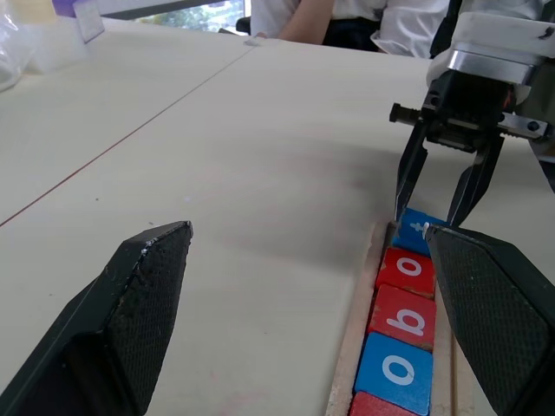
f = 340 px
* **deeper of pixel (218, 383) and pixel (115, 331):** pixel (218, 383)
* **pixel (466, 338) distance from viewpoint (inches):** 3.1
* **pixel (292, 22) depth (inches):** 30.8
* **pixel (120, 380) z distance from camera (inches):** 2.4
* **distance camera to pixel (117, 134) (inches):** 13.2
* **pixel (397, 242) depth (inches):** 8.7
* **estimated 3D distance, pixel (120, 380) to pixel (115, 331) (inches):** 0.4
